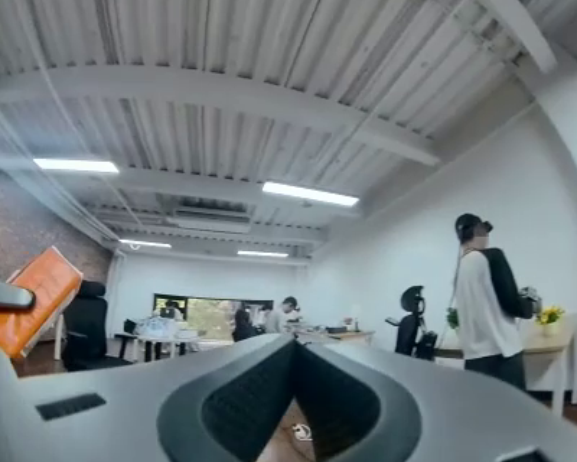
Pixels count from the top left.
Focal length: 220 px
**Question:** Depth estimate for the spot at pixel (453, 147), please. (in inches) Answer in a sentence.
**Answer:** The camera sees the spot at pixel (453, 147) at a depth of 70.1 inches.

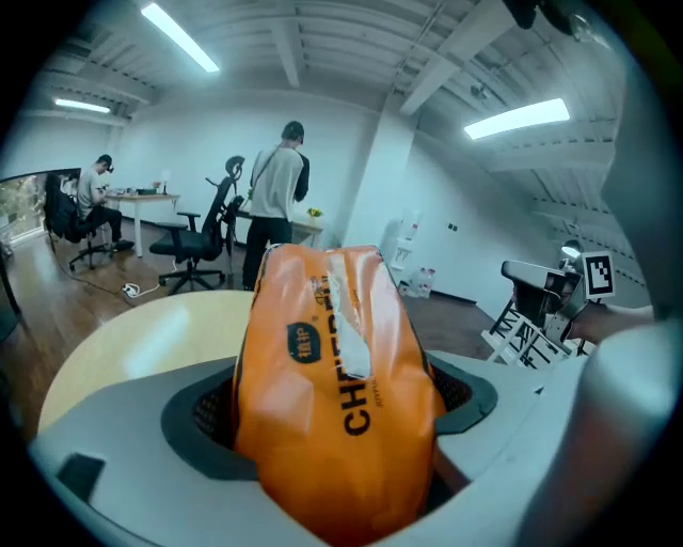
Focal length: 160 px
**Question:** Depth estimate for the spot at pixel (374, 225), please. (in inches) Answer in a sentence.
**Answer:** The camera sees the spot at pixel (374, 225) at a depth of 79.0 inches.

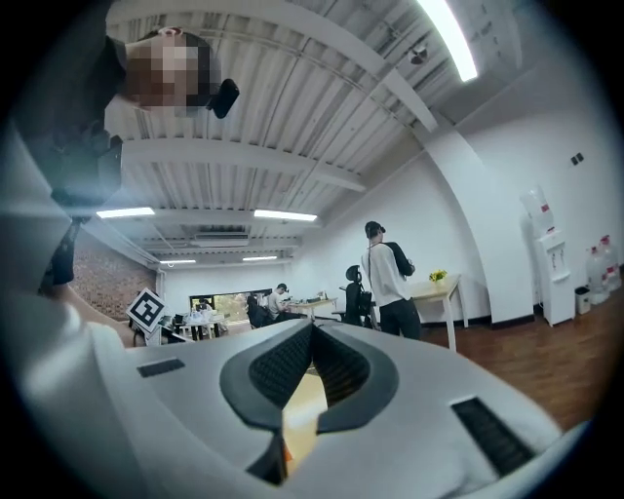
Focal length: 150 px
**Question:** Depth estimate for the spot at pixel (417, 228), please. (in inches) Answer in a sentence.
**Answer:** The camera sees the spot at pixel (417, 228) at a depth of 67.5 inches.

